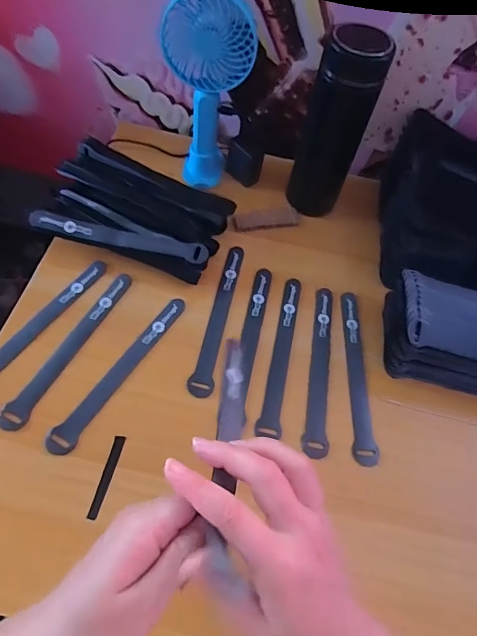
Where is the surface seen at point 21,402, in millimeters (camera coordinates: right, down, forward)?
(-208, 81, 406)

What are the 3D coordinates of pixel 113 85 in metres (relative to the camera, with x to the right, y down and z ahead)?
(-0.190, -0.355, 0.643)

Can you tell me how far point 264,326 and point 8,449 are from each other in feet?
0.918

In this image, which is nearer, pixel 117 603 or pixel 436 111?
pixel 117 603

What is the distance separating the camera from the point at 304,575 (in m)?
0.220

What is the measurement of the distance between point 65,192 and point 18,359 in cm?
22.1

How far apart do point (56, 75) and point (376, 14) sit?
0.463 metres

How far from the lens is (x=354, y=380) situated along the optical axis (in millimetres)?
458

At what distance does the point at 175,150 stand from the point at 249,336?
1.146 feet

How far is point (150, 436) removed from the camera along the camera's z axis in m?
0.404

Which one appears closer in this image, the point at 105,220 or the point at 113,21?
the point at 105,220

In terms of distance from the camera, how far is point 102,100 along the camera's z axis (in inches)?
26.01

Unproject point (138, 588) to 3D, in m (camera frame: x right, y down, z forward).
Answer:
(-0.051, 0.138, 0.215)

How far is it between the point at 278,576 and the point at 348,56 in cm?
48.1

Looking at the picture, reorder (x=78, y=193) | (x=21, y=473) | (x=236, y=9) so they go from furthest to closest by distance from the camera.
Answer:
(x=78, y=193), (x=236, y=9), (x=21, y=473)

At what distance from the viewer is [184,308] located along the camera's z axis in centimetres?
48.4

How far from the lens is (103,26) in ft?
1.897

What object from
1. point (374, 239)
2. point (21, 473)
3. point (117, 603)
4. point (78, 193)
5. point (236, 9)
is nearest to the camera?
point (117, 603)

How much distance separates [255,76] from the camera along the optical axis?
58.8 centimetres

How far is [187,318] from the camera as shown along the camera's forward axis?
476mm

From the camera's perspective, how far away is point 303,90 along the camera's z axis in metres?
0.588

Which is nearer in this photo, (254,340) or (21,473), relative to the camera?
(21,473)

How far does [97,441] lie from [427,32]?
60.4cm
